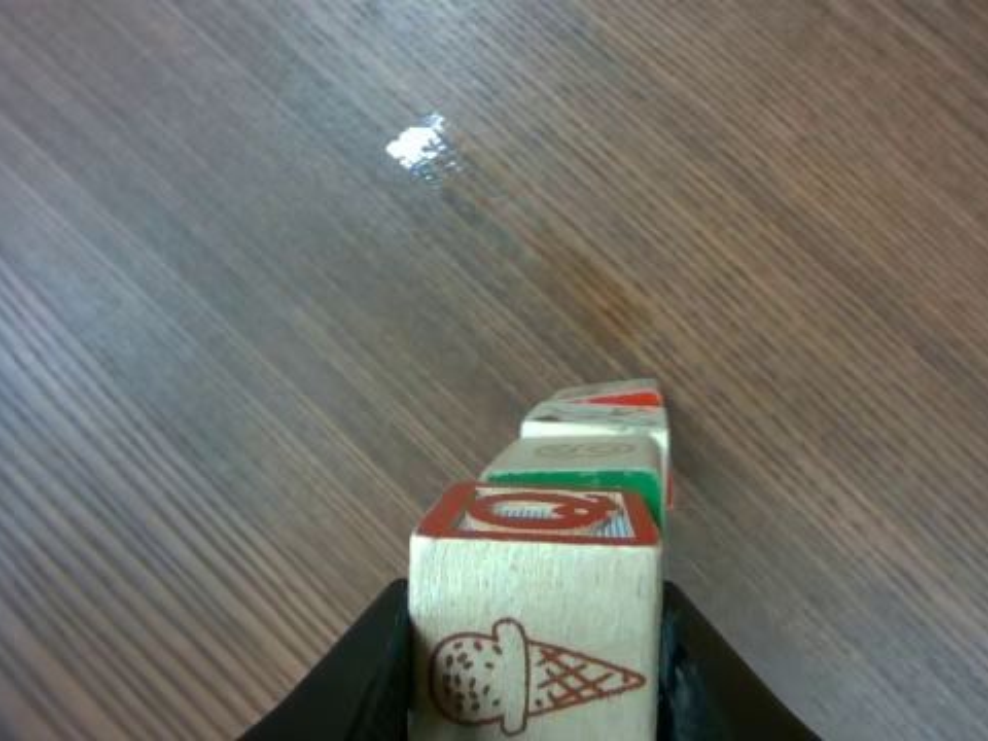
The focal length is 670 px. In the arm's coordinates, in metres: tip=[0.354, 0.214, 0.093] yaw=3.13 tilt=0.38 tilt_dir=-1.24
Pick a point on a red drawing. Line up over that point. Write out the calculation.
Red drawing: pixel (507, 678)
Going straight down, the gripper lands at: (533, 614)
Offset right in the image: about 0.000 m
Offset up in the image: about -0.001 m
Image right, in the arm's axes = (cos(yaw), sin(yaw)) = (cos(3.13), sin(3.13)) = (-1.000, 0.012)
Image up, in the arm's axes = (-sin(yaw), cos(yaw)) = (-0.012, -1.000)
Move = offset right * image right + offset up * image up = 0.000 * (-1.000, 0.012) + (-0.001) * (-0.012, -1.000) = (0.000, 0.001) m
Goal = tip + move = (0.354, 0.214) + (0.000, 0.001) = (0.354, 0.215) m
Distance to move = sqrt(0.000^2 + 0.001^2) = 0.001 m
Lined up before the move (within 0.02 m)? 0.001 < 0.02, so yes
